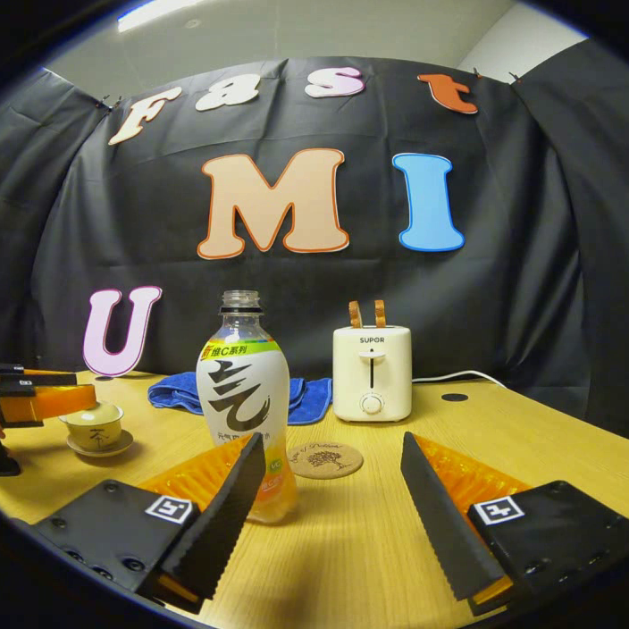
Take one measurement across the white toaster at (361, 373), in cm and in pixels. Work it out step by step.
Physical size ≈ 13.4 cm
Opposite edges: (332, 373), (411, 373)
Size in the image = 411 - 332 = 79 px
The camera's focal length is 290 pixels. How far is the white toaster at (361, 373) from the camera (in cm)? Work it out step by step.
Distance from the camera = focal length · physical size / size in the image = 290 · 13.4 / 79 = 49.2 cm
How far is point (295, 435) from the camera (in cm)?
40.1
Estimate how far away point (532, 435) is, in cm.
33.0
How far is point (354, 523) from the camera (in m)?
0.191
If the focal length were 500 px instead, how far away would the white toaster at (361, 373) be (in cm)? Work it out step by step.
Distance from the camera = focal length · physical size / size in the image = 500 · 13.4 / 79 = 84.8 cm
